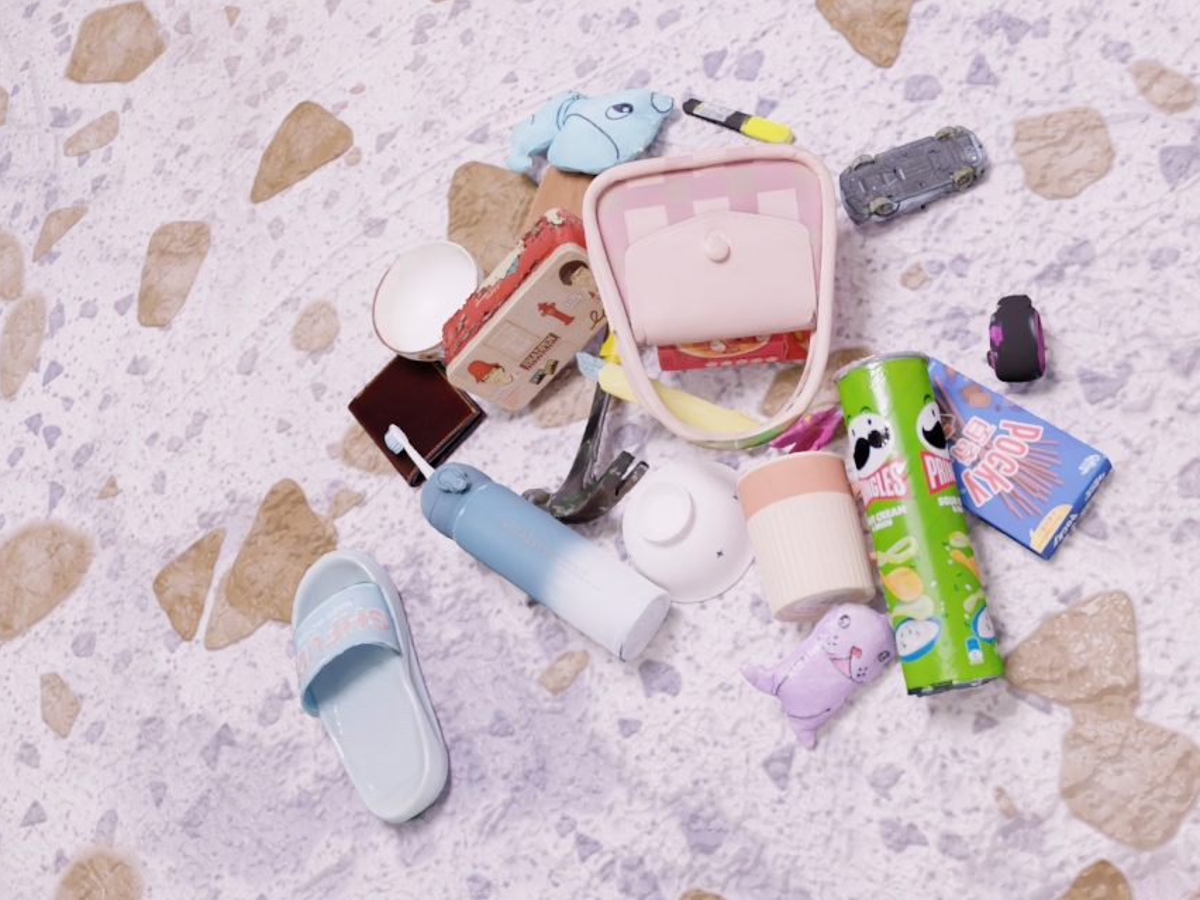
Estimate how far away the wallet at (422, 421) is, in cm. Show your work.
Edges: (376, 375), (451, 454)
Actual size across the line of sight ≈ 10.1 cm
Apparent size = √((451 - 376)² + (454 - 375)²) = 109 px
Focal length ≈ 1290 px
Distance = focal length × actual size / apparent size = 1290 × 10.1 / 109 = 119.5 cm
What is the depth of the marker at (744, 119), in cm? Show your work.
Edges: (682, 103), (794, 140)
Actual size across the line of sight ≈ 10.6 cm
Apparent size = √((794 - 682)² + (140 - 103)²) = 118 px
Distance = focal length × actual size / apparent size = 1290 × 10.6 / 118 = 115.9 cm
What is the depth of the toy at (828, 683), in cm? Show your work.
Edges: (781, 707), (888, 617)
Actual size across the line of sight ≈ 10.1 cm
Apparent size = √((888 - 781)² + (707 - 617)²) = 140 px
Distance = focal length × actual size / apparent size = 1290 × 10.1 / 140 = 93.1 cm
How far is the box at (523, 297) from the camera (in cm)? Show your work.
Edges: (584, 232), (448, 381)
Actual size across the line of sight ≈ 17.3 cm
Apparent size = √((584 - 448)² + (381 - 232)²) = 202 px
Distance = focal length × actual size / apparent size = 1290 × 17.3 / 202 = 110.5 cm
